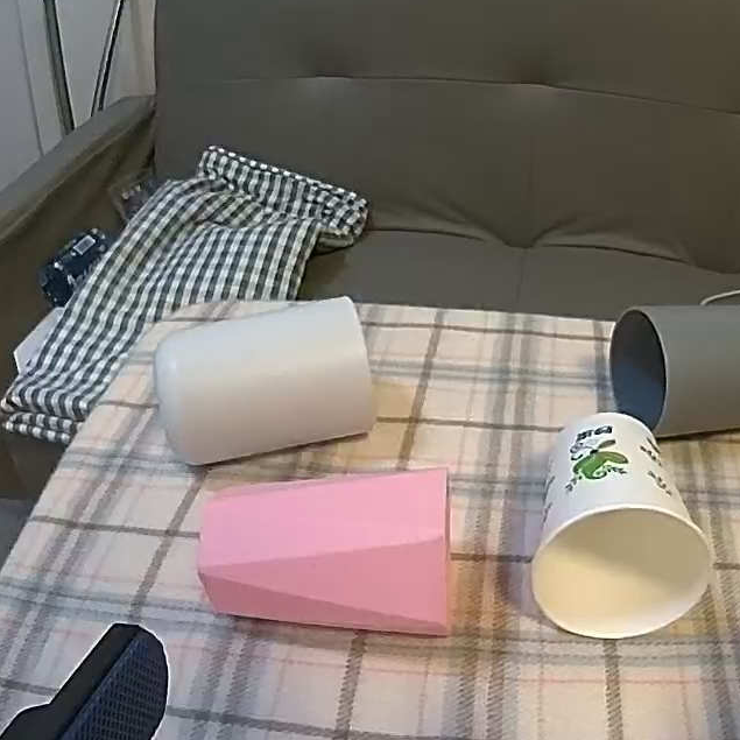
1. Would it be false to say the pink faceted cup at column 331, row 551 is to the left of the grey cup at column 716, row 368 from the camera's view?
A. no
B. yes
A. no
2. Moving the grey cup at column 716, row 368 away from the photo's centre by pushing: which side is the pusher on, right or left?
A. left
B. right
A. left
